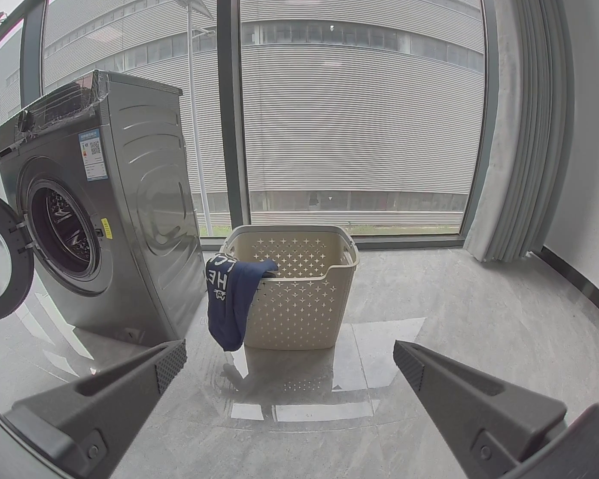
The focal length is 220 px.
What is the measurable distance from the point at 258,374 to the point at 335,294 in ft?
1.15

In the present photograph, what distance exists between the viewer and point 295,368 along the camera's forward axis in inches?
25.45

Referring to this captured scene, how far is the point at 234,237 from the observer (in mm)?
705

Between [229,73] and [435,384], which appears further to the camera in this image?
[229,73]

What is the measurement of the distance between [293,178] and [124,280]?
0.92 m

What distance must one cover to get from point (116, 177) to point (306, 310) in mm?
582

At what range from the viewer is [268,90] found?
954 millimetres

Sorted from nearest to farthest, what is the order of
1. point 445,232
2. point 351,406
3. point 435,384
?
point 435,384
point 351,406
point 445,232

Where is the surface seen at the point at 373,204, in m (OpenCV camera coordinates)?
(0.432, -0.204, 1.266)

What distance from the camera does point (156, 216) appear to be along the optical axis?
550 millimetres

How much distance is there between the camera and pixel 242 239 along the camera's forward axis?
2.445 ft

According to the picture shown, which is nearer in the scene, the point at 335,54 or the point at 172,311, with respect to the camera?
the point at 172,311

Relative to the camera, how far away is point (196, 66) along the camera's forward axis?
82.7cm

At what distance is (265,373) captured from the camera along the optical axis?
62.6 cm

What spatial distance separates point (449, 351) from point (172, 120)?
122.9 cm

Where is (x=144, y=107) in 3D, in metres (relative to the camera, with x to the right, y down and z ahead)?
(-0.398, -0.342, 0.440)

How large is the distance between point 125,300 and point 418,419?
903 mm

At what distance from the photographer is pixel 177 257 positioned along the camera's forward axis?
0.68 metres

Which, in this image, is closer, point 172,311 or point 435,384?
point 435,384

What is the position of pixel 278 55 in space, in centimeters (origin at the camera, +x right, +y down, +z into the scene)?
(-8.6, -88.8, 87.4)

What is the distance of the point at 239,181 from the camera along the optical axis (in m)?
1.02

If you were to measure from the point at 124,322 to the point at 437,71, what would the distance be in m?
1.81

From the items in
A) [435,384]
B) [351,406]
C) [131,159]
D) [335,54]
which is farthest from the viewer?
[335,54]
